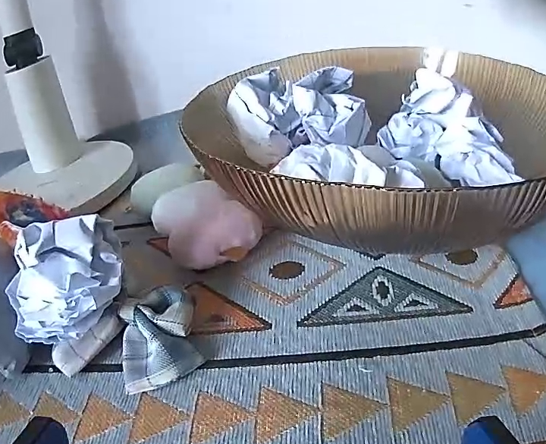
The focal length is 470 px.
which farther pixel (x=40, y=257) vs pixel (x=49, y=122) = Pixel (x=49, y=122).
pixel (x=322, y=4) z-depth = 39 cm.
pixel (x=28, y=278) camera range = 19 cm.
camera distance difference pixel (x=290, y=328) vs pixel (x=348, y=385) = 3 cm.
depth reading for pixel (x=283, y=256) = 27 cm.
